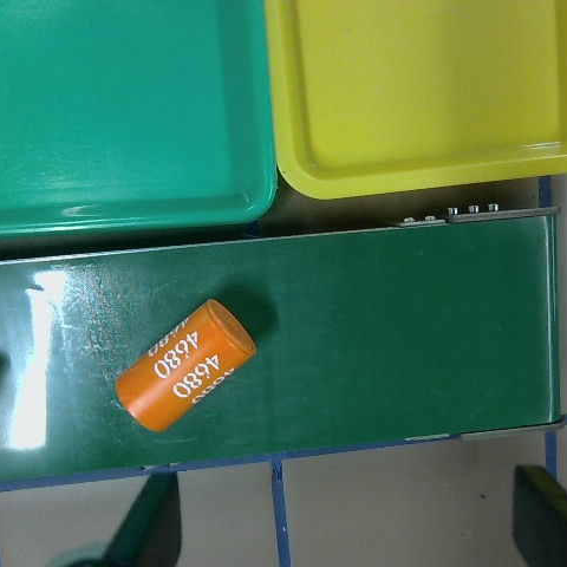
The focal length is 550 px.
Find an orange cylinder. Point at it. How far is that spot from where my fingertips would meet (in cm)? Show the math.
Where the fingertips would meet: pixel (342, 481), depth ≈ 16.0 cm
Orange cylinder: pixel (209, 345), depth ≈ 34.0 cm
Forward = object depth - fingertip depth = 34.0 - 16.0 = 18.0 cm
Right of the fingertips ≈ -6.9 cm
Down from the fingertips ≈ -1.9 cm
Distance = sqrt(forward^2 + right^2 + down^2) = sqrt(18.0^2 + (-6.9)^2 + (-1.9)^2) = 19.4 cm
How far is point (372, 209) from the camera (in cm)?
43.4
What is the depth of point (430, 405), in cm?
38.8
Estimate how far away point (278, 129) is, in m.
0.391
